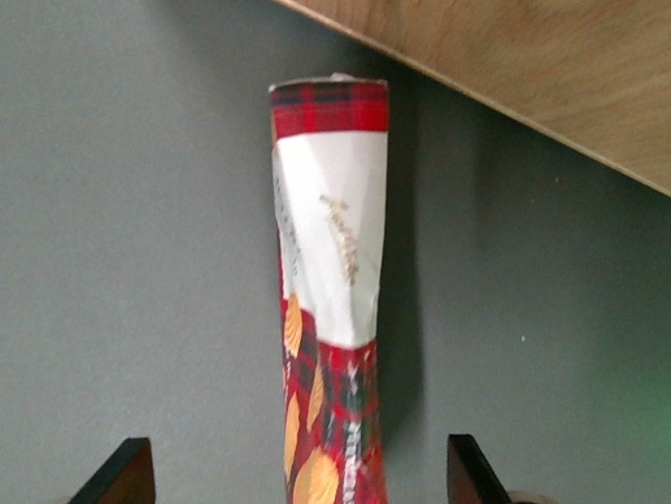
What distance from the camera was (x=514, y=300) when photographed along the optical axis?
28.9cm

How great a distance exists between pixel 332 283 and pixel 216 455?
6.68 inches

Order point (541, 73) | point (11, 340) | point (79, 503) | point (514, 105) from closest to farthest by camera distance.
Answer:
point (79, 503) → point (541, 73) → point (514, 105) → point (11, 340)

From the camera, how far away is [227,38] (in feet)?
0.869

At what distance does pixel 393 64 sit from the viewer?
0.272m

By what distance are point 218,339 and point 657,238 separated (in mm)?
258

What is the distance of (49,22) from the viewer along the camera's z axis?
0.258 metres

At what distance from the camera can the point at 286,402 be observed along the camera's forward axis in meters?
0.270

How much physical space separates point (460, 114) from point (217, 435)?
224mm

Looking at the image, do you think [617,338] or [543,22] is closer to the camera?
[543,22]

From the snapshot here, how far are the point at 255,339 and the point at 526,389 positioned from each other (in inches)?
6.38

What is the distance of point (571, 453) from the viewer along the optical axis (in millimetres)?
300

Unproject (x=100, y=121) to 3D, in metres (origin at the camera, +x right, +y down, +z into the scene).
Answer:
(-0.122, -0.067, 0.263)

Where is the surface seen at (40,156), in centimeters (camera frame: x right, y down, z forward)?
(-15.3, -4.9, 26.2)

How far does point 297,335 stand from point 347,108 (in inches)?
4.69

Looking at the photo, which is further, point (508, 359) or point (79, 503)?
point (508, 359)

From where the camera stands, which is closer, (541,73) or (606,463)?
(541,73)

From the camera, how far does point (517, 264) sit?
0.287 meters

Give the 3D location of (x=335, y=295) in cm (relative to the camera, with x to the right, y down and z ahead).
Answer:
(0.0, 1.5, 16.9)

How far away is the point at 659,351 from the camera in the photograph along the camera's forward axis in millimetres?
298

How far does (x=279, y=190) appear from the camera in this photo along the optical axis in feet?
0.657

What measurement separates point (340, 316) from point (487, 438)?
0.179 metres

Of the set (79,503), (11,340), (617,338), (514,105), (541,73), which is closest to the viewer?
(79,503)
